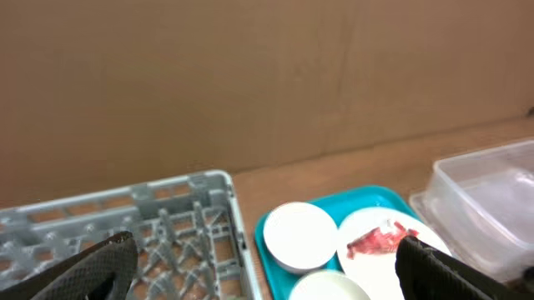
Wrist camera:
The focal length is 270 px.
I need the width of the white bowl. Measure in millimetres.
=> Approx. 118 mm
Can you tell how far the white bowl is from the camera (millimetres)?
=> Approx. 444 mm
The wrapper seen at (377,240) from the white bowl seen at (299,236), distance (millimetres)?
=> Approx. 140 mm
